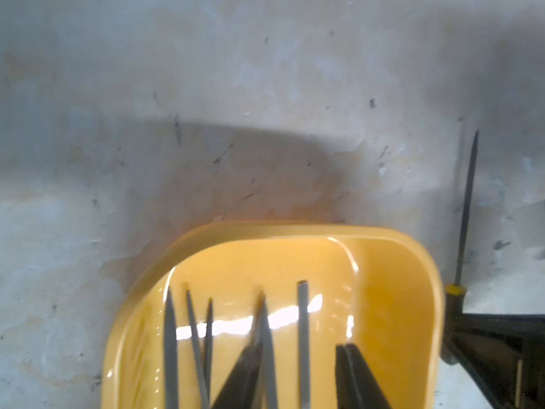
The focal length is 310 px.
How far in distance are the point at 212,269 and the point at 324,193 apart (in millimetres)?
85

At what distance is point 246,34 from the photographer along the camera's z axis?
7.24 inches

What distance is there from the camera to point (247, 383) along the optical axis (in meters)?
0.082

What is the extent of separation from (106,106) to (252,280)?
12.5 centimetres

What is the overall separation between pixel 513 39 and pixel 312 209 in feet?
0.746

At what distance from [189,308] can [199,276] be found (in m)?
0.019

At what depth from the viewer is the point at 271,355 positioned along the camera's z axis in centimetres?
21.5

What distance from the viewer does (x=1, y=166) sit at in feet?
0.549

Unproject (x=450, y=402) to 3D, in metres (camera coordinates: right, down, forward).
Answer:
(0.164, 0.169, 0.274)

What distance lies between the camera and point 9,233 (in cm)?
17.2

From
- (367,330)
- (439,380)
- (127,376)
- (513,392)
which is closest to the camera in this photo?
(127,376)

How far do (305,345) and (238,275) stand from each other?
0.231 feet

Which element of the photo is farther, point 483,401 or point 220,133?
point 483,401

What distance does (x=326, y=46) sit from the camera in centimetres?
19.7

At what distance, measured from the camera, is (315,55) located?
0.196 m

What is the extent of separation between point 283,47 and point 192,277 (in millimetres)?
144

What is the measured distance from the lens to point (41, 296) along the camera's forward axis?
180 millimetres

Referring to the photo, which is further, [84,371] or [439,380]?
[439,380]

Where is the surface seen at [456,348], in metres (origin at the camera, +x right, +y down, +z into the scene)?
(0.139, 0.101, 0.222)

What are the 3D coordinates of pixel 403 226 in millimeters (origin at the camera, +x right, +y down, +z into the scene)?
(103, 16, 233)

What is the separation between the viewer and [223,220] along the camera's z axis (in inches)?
7.76

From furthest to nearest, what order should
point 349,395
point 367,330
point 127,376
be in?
point 367,330 > point 127,376 > point 349,395

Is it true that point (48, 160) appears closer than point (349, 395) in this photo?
No
